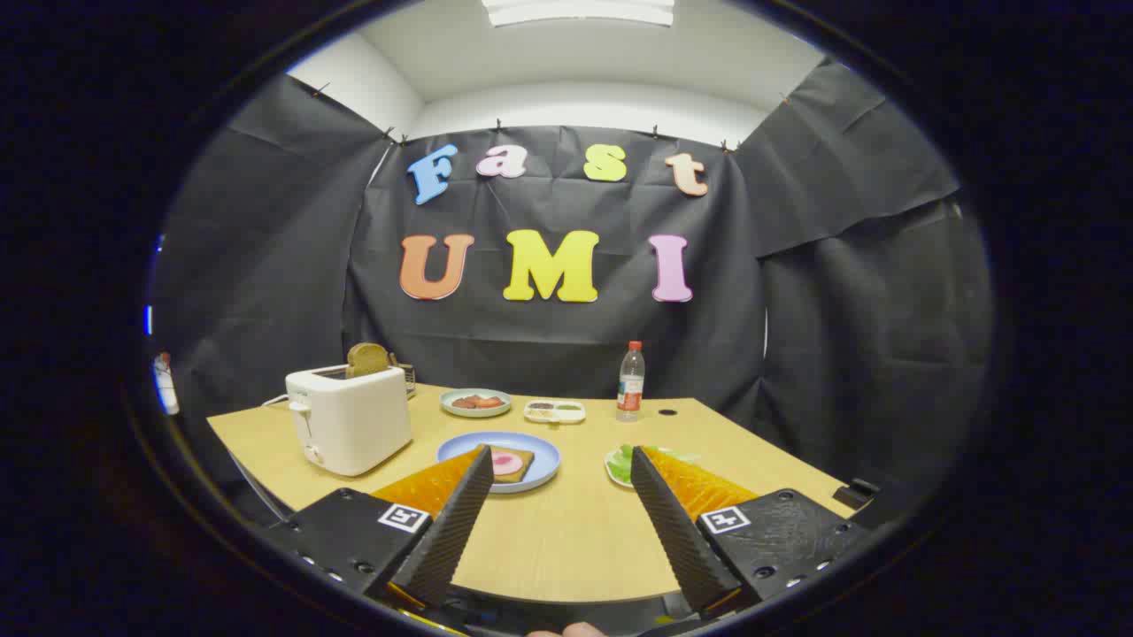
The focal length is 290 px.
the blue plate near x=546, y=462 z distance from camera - 418 mm
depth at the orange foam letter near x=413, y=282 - 1021 mm
